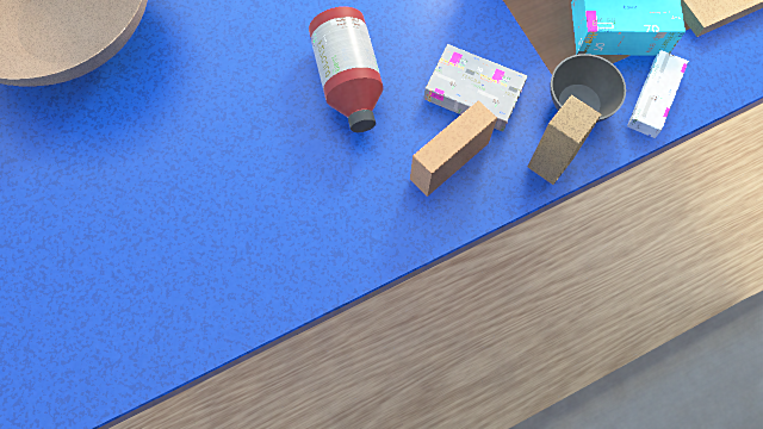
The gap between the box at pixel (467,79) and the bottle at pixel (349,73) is 50 millimetres.
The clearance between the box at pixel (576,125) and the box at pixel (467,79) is 48 millimetres.
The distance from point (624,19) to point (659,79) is 83 millimetres.
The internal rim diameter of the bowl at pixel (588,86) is 83 millimetres.
